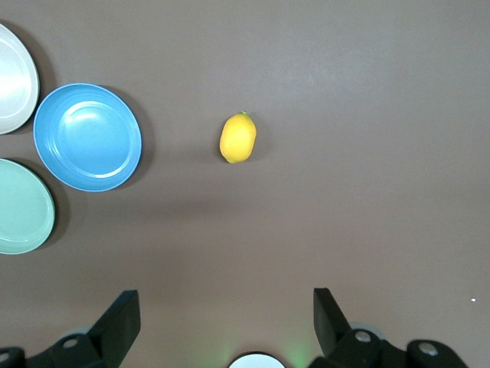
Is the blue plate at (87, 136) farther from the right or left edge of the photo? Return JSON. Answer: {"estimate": "right"}
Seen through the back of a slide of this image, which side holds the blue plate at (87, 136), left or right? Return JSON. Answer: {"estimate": "right"}
